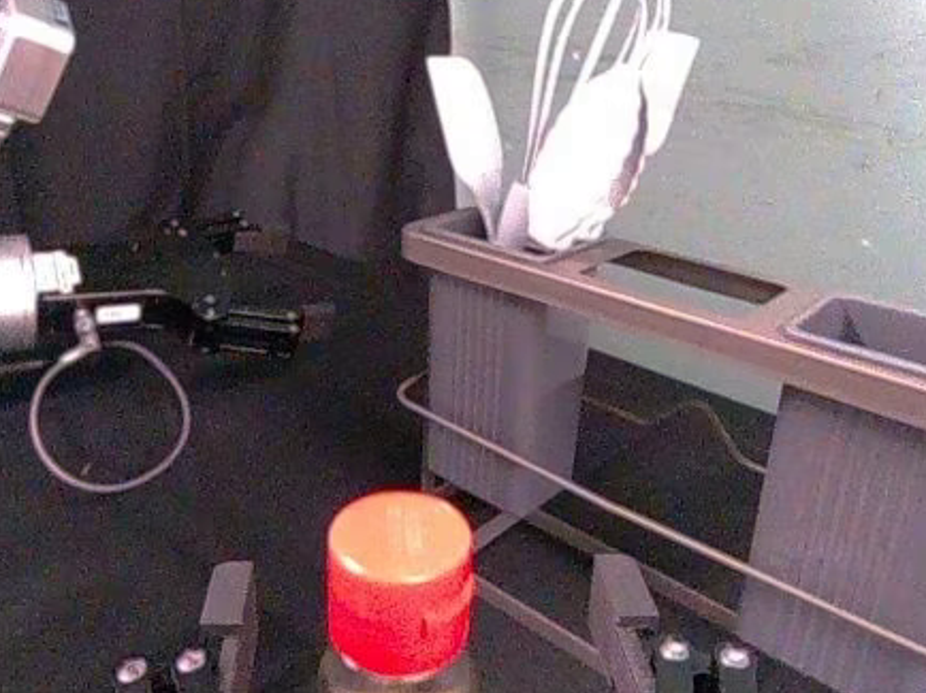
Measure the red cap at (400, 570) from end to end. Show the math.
True size ≈ 3.7 cm
Edge pixels: (400, 491), (400, 674)
Size in pixels = 674 − 491 = 183 px
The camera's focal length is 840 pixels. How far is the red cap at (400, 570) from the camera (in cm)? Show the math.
Depth = focal length × true size / size in pixels = 840 × 3.7 / 183 = 17.0 cm
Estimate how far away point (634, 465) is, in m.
0.487
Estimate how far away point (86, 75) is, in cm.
83.7
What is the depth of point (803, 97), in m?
0.753
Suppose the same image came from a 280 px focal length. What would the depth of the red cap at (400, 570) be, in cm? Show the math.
Depth = focal length × true size / size in pixels = 280 × 3.7 / 183 = 5.7 cm
